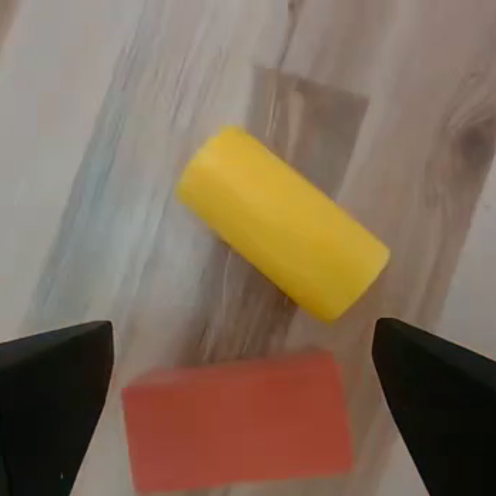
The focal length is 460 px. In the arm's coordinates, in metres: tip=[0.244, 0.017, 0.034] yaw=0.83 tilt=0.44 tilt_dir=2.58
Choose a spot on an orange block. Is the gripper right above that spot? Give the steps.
Orange block: pixel (243, 421)
Going straight down, the gripper lands at: (243, 327)
Gap right in the image ≈ 0.000 m
Gap up in the image ≈ -0.025 m
Image right, in the arm's axes = (cos(yaw), sin(yaw)) = (cos(0.83), sin(0.83)) = (0.675, 0.738)
Image up, in the arm's axes = (-sin(yaw), cos(yaw)) = (-0.738, 0.675)
Move = gap right * image right + gap up * image up = 0.000 * (0.675, 0.738) + (-0.025) * (-0.738, 0.675) = (0.018, -0.017) m
Target = tip + move = (0.244, 0.017) + (0.018, -0.017) = (0.262, 0.000) m
Distance to move = sqrt(0.018^2 + (-0.017)^2) = 0.025 m
Lined up (within 0.02 m)? 0.025 >= 0.02, so no
